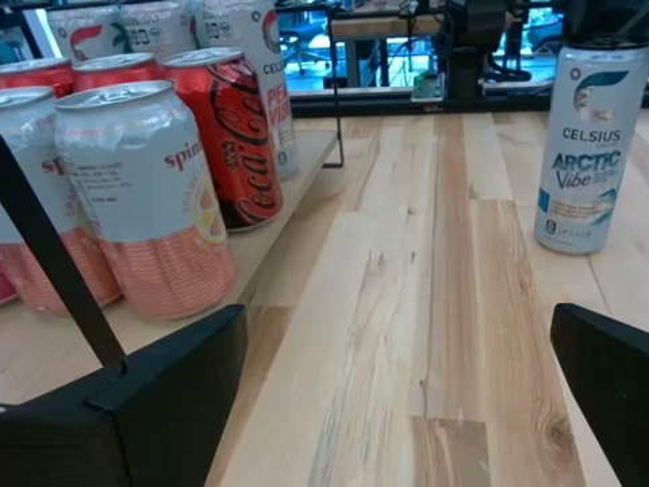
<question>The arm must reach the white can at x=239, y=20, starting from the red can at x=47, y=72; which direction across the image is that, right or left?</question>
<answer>right</answer>
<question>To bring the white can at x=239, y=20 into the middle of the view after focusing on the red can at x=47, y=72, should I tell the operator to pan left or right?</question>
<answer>right</answer>
